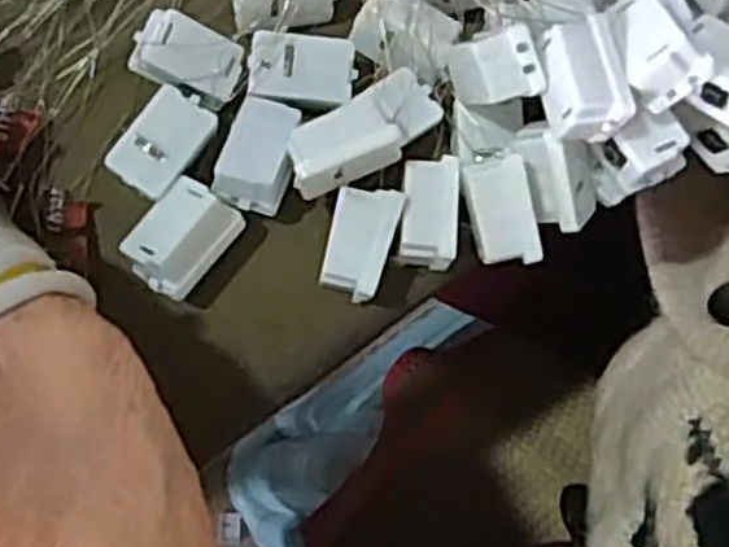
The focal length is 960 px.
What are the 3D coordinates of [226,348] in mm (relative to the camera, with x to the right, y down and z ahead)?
(-34, 18, 236)

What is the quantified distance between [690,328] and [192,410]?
5.78 inches

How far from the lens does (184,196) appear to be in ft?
0.743

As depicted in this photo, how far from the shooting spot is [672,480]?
0.910 ft

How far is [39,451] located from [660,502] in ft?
0.602

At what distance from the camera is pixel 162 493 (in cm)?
17.1

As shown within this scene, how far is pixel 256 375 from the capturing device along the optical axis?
23.5 cm

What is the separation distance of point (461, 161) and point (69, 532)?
0.427ft

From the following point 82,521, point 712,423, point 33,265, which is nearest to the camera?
point 82,521

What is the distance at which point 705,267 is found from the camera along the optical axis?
30.7 centimetres

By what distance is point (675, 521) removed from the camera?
0.899 feet

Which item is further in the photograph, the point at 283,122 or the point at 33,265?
the point at 283,122

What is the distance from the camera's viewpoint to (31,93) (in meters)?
0.238

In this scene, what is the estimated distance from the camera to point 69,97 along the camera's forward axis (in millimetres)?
242

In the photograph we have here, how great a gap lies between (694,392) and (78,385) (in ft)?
0.593

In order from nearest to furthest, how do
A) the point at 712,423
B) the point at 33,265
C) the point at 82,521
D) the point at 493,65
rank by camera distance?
the point at 82,521 → the point at 33,265 → the point at 493,65 → the point at 712,423

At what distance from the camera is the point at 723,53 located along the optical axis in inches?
9.04

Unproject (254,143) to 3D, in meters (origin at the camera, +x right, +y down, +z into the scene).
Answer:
(-0.027, -0.032, 0.231)

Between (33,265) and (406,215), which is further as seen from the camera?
(406,215)

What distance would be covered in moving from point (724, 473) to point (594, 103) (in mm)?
118

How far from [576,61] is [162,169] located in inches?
3.93

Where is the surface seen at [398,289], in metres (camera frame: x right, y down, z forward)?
(0.008, 0.004, 0.245)

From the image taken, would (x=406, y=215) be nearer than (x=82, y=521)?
No
